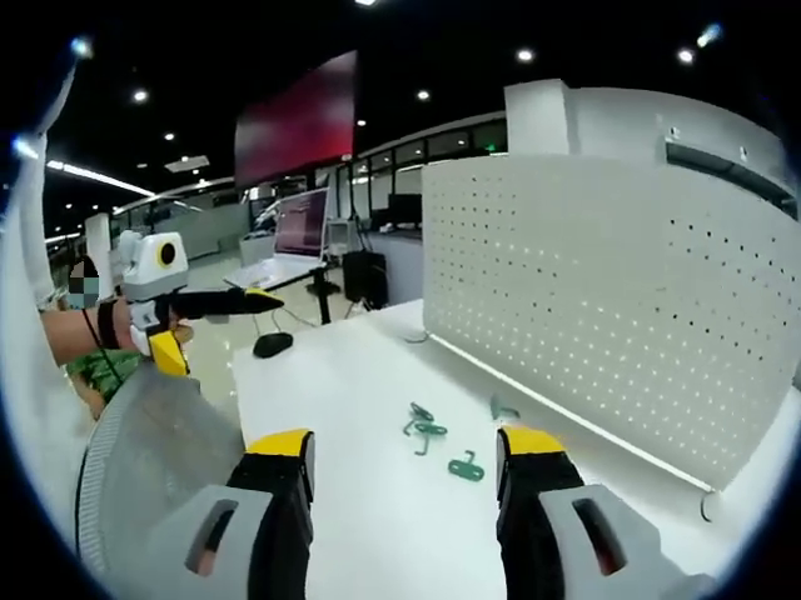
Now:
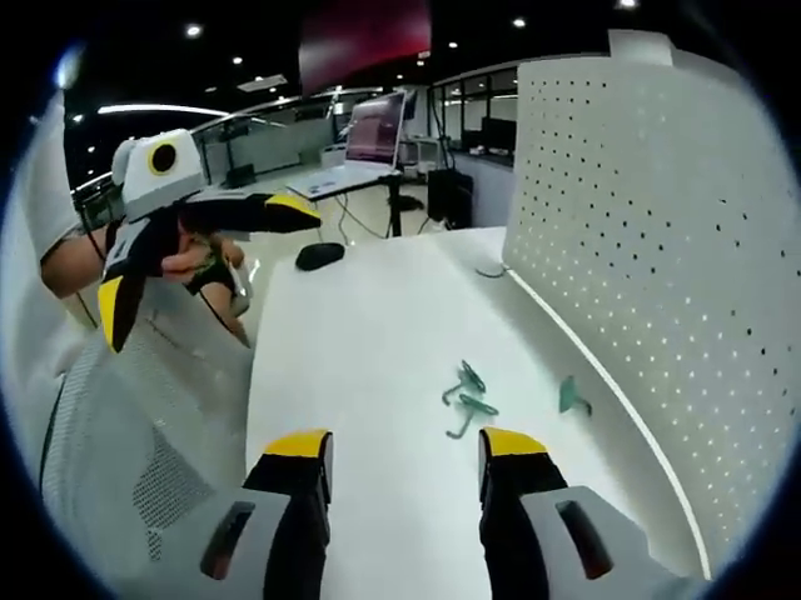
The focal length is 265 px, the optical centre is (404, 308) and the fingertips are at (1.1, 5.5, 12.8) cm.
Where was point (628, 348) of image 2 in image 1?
[545, 369]
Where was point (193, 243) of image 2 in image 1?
[180, 327]
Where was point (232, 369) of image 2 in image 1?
[223, 444]
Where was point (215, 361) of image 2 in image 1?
[210, 436]
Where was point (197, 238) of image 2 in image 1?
[184, 322]
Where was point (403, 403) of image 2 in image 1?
[374, 440]
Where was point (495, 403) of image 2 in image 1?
[443, 425]
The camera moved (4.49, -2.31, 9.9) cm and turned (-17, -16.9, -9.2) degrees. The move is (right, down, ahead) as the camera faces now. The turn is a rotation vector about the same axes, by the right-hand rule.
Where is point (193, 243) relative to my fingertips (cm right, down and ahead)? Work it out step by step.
In image 1: (180, 327)
Lens distortion: too large to triangulate
Depth ≈ 18.4 cm
Right of the camera ≈ -19.9 cm
Down from the camera ≈ -6.2 cm
Offset = (right, down, depth) - fingertips = (-19.9, -6.2, 18.4) - (1.1, 5.5, 12.8) = (-21.0, -11.7, 5.6) cm
Between the fingers? no
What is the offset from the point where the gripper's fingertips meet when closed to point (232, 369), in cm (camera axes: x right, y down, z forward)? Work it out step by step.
In image 1: (223, 444)
Lens distortion: too large to triangulate
Depth ≈ 27.0 cm
Right of the camera ≈ -21.3 cm
Down from the camera ≈ 7.5 cm
Offset = (right, down, depth) - fingertips = (-21.3, 7.5, 27.0) - (1.1, 5.5, 12.8) = (-22.4, 2.0, 14.2) cm
Between the fingers? no
